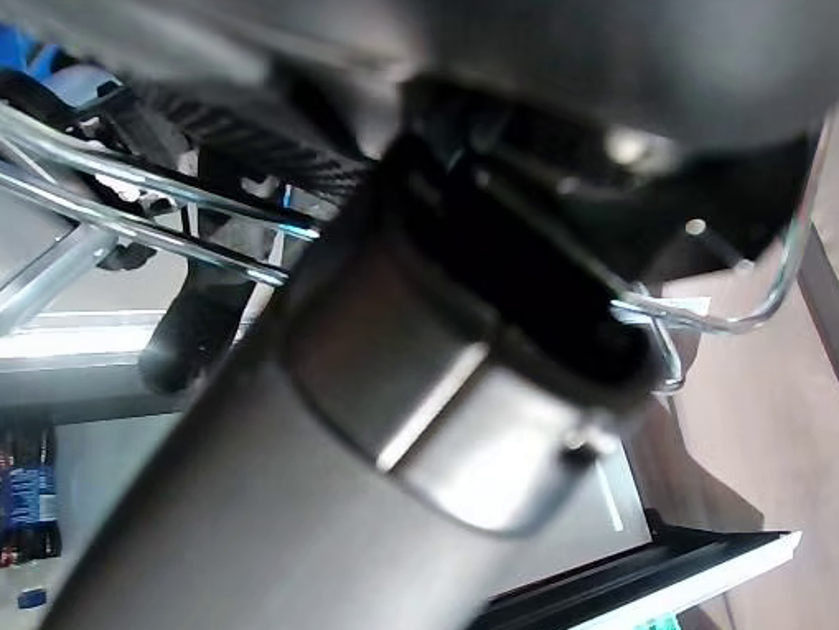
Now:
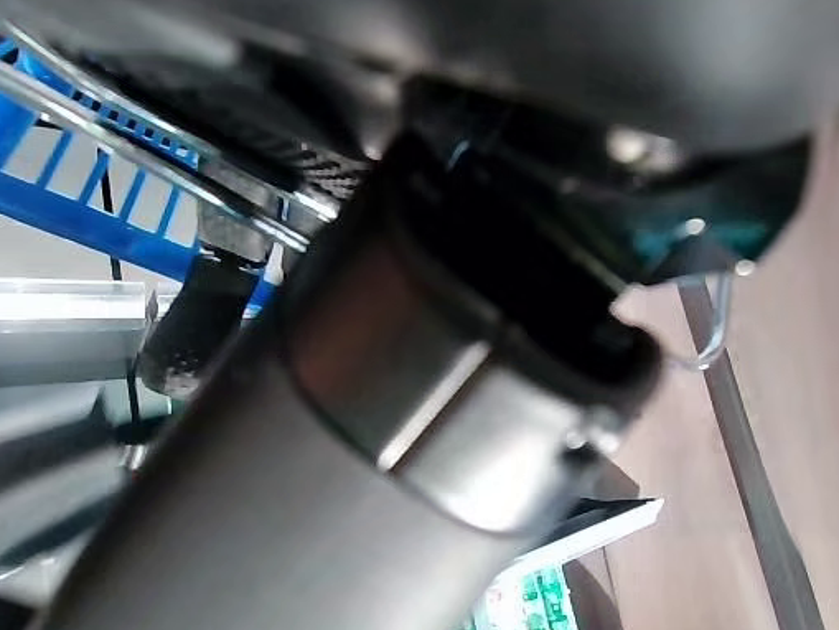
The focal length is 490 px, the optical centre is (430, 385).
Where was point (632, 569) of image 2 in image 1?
[762, 614]
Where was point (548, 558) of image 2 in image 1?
[661, 604]
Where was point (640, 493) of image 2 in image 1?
[765, 524]
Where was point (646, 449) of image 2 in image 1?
[771, 472]
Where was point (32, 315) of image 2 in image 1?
[106, 350]
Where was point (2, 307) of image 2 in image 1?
[78, 343]
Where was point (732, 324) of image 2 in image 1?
out of view
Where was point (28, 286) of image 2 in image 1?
[102, 320]
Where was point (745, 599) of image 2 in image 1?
out of view
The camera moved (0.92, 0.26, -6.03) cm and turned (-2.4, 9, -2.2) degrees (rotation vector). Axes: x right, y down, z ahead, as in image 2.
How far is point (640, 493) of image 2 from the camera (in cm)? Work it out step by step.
Same point in image 1: (765, 524)
Lens distortion: small
Corrected for the turn = (765, 524) rotated by (2.4, -9, 2.2) degrees = (655, 501)
Disparity in x = 655 − 640 = 15 px
Pixels from centre = 655 − 430 = 225 px
Depth = (focal length × move right − pixels from centre × move ahead) / disparity = (490 × 0.92 − 225 × (-6.03)) / 15 = (450.8 − (-1356.75)) / 15 = 1807.55 / 15 = 120.5 cm
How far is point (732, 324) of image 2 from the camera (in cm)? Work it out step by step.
Same point in image 1: out of view, so can't triangulate
Depth ≈ 101.8 cm
